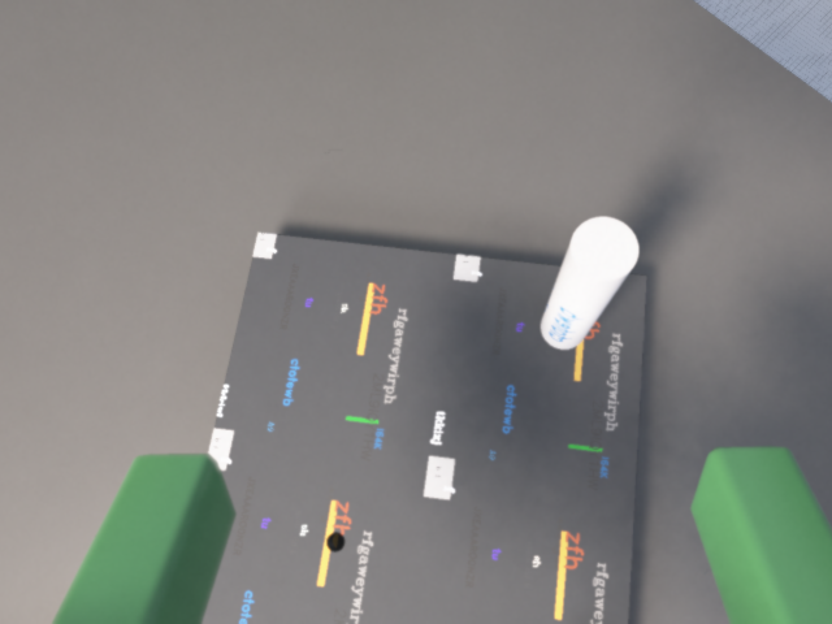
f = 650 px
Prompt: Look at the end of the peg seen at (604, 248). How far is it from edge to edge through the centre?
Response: 1.3 cm

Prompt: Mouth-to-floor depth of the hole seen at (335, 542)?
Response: 0.8 cm

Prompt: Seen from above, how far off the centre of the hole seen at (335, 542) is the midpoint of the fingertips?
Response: 3.8 cm

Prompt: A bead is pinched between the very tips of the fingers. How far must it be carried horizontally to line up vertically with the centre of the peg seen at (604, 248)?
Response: 5.2 cm

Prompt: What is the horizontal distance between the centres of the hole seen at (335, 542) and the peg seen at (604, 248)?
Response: 8.6 cm

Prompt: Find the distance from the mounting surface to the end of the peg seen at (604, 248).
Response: 6.2 cm

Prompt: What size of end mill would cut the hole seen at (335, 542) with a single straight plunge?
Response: 0.5 cm

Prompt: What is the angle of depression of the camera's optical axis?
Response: 74°

